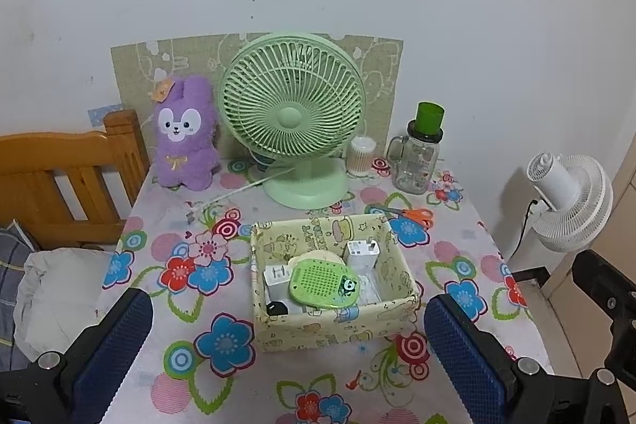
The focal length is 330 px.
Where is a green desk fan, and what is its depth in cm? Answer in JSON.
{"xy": [292, 93], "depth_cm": 42.2}
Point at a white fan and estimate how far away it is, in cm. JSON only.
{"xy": [565, 232], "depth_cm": 61.7}
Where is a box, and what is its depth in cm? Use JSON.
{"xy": [275, 242], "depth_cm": 46.9}
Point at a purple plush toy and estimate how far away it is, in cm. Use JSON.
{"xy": [185, 117], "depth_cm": 59.2}
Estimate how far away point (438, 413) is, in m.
0.321
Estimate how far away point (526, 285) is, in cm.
125.0
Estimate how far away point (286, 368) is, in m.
0.384
